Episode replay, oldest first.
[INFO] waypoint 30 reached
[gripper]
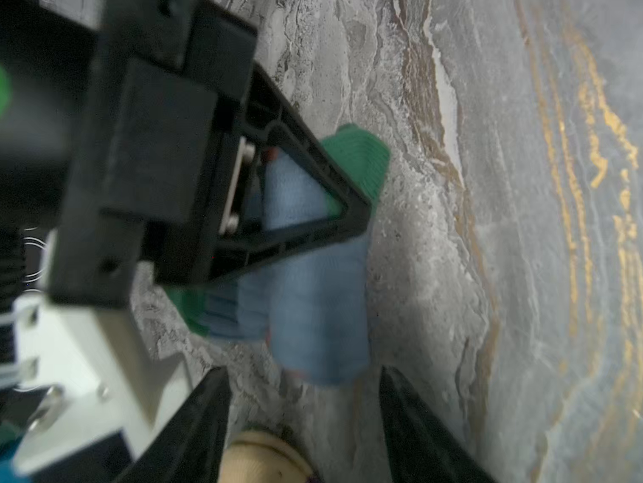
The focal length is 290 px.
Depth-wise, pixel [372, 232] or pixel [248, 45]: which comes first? pixel [248, 45]
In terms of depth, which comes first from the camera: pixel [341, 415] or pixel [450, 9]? pixel [450, 9]
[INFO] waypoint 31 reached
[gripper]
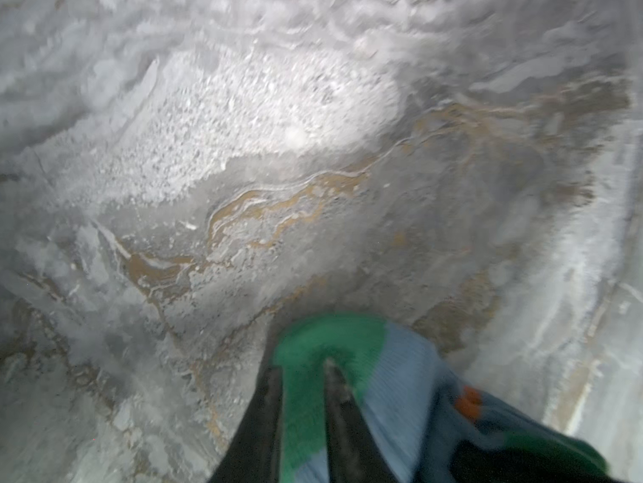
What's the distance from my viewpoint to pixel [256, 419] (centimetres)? around 7.2cm
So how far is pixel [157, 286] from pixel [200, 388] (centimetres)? around 5.2cm
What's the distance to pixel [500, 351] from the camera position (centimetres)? around 17.9cm
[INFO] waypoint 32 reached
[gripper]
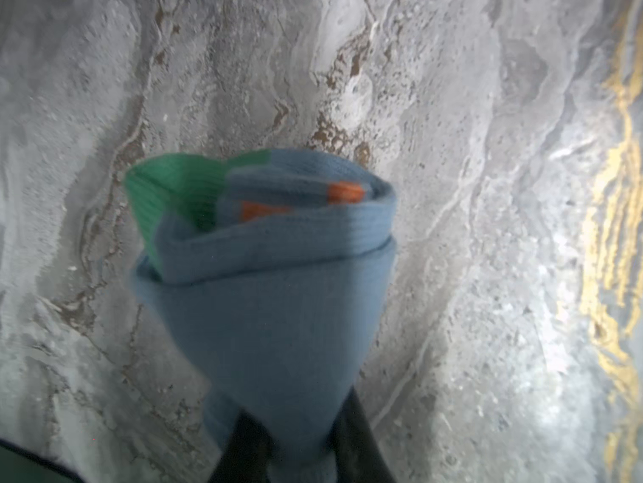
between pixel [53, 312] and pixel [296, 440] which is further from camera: pixel [53, 312]
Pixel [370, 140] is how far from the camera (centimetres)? around 9.3cm
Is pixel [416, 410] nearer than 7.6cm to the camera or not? no
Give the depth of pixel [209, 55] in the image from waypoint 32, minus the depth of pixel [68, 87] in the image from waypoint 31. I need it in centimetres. -2.5cm
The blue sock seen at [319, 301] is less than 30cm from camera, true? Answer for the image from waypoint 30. yes
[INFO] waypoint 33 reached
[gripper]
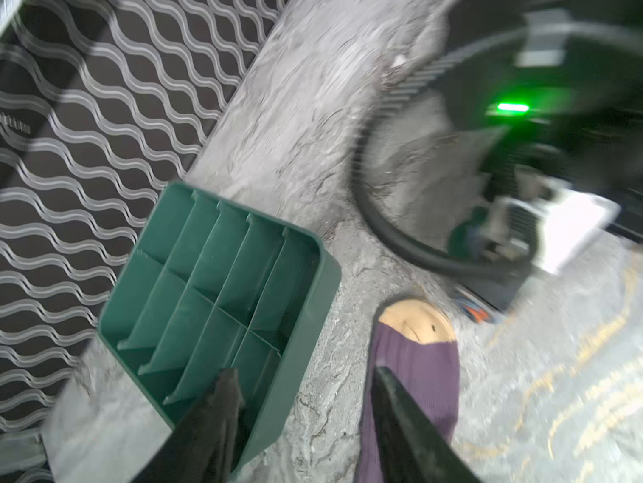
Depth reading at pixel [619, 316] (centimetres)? around 25.7cm
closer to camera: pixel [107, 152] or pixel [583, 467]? pixel [583, 467]
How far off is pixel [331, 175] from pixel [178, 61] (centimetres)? around 36.2cm
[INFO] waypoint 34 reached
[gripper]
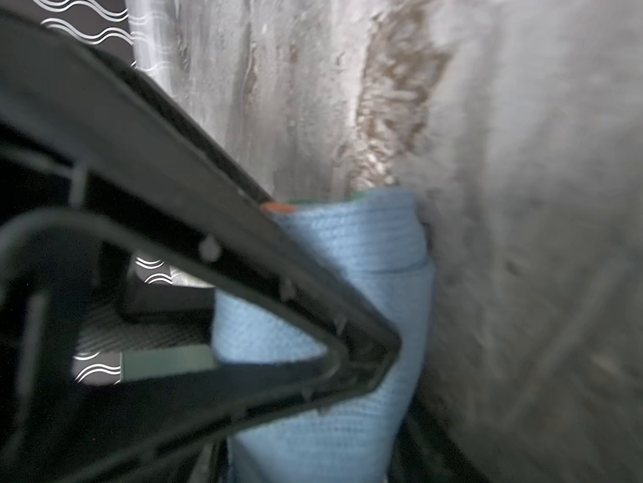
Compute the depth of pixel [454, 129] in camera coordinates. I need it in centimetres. around 6.5cm
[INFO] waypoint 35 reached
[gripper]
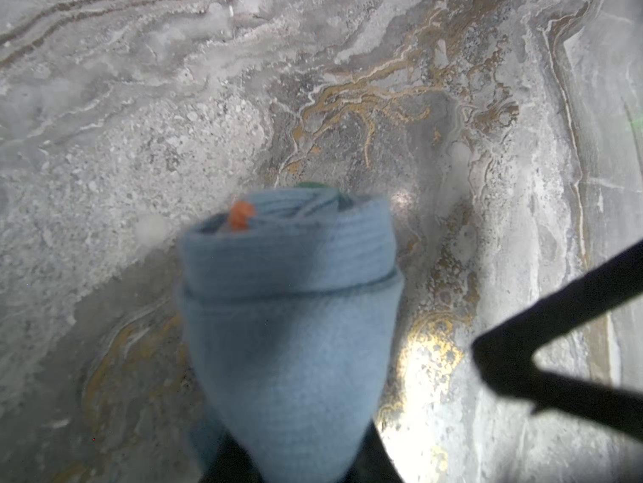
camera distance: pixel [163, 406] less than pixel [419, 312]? yes
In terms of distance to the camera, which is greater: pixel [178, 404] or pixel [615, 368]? pixel [615, 368]
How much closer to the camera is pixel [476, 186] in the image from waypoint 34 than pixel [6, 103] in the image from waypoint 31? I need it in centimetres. 6.0cm
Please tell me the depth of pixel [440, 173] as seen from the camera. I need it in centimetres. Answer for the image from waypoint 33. around 35.0cm
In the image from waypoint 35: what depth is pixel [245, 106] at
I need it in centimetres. around 11.3cm
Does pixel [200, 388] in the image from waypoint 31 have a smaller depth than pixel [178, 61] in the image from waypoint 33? yes
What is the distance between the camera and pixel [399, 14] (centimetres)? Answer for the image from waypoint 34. around 7.0cm
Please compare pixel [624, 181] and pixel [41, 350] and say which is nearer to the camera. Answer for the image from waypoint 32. pixel [624, 181]
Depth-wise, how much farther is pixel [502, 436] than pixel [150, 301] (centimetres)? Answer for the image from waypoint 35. around 3.2cm
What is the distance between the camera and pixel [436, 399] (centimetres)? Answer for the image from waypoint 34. around 8.4cm
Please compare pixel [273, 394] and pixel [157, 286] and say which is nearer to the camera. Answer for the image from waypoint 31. pixel [273, 394]
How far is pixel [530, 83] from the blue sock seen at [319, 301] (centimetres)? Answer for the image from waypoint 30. around 11.1cm
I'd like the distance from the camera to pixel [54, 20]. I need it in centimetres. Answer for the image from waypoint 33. around 36.1cm
